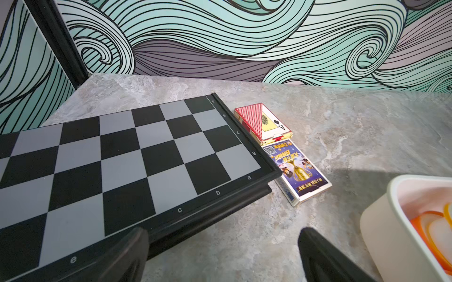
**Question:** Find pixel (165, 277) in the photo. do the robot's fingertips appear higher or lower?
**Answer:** In the photo, the robot's fingertips appear higher than pixel (165, 277).

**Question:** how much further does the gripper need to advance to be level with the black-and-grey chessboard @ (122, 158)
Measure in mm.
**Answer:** Roughly 91 mm ahead of the tips.

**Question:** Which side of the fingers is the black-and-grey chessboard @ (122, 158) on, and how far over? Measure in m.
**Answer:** Maybe 0.114 m left.

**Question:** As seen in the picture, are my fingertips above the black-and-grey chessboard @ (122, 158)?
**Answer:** No.

